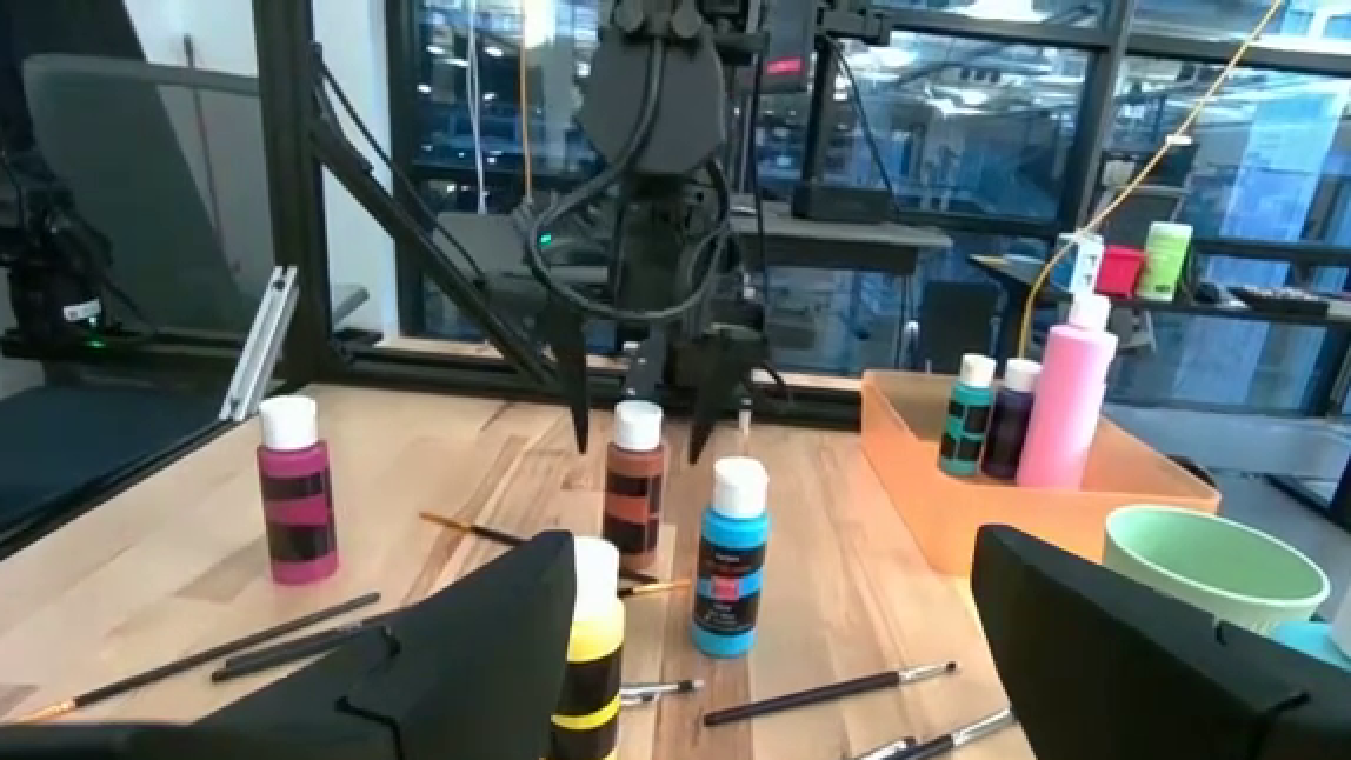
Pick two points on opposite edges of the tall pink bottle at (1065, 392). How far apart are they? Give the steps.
Real span: about 5.0 cm
Edge pixels: (1039, 386), (1103, 401)
Span in pixels = sqrt((1103 - 1039)^2 + (401 - 386)^2) = 66 px
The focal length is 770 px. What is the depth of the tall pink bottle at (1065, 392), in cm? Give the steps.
Distance = focal length * real span / span in pixels = 770 * 5.0 / 66 = 58.3 cm
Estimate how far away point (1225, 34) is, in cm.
335.3
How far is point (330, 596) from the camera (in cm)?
40.8
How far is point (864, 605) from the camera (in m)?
0.451
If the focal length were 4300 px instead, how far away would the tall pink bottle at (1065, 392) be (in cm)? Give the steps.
Distance = focal length * real span / span in pixels = 4300 * 5.0 / 66 = 325.8 cm
